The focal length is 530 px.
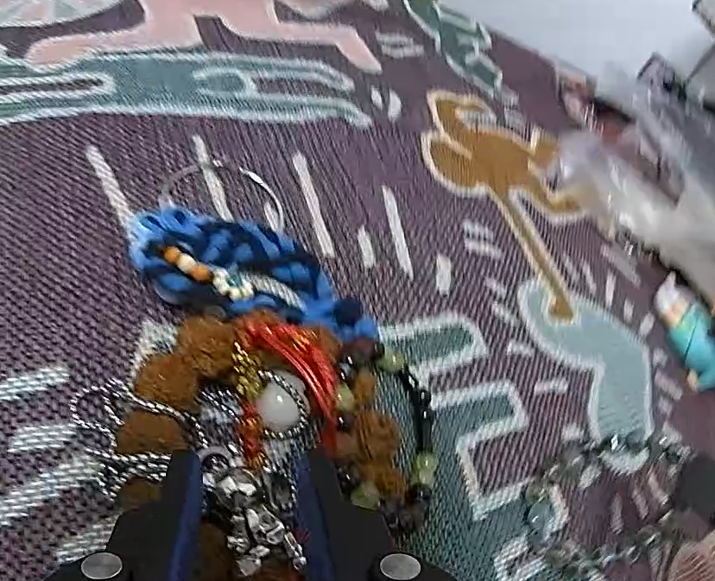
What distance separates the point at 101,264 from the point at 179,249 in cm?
3.1

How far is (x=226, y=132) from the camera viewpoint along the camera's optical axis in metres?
0.240

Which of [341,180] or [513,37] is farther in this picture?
[513,37]

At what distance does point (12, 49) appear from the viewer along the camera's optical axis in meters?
0.215

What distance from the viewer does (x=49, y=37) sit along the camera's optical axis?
0.763 ft

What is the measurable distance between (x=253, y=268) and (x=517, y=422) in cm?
12.8

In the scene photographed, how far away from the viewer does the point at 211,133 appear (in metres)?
0.235

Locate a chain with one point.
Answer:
(588, 488)

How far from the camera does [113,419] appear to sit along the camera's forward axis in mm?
142

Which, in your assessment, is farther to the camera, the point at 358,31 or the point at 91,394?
the point at 358,31

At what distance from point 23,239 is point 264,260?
8.8cm

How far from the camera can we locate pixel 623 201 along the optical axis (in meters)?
0.333

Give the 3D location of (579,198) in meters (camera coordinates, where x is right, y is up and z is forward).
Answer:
(0.158, 0.065, 0.347)

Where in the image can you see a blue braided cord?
(234, 268)

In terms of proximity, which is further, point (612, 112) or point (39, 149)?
point (612, 112)

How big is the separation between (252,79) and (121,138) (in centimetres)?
9.5

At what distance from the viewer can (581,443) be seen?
22.9 centimetres

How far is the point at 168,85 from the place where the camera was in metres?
0.244

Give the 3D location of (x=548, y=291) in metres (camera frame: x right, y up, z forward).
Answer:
(0.107, 0.001, 0.283)
